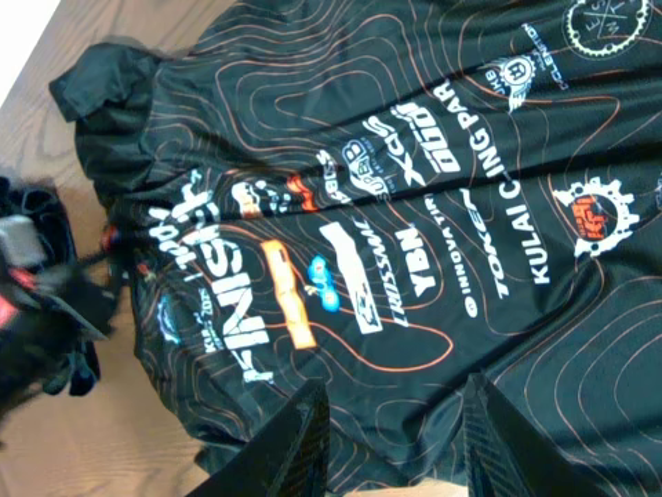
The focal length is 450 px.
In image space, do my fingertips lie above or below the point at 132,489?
above
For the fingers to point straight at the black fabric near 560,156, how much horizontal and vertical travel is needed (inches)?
3.9 inches right and 0.4 inches up
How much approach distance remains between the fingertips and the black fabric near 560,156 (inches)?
approximately 7.7 inches
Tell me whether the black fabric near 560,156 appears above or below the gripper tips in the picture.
above
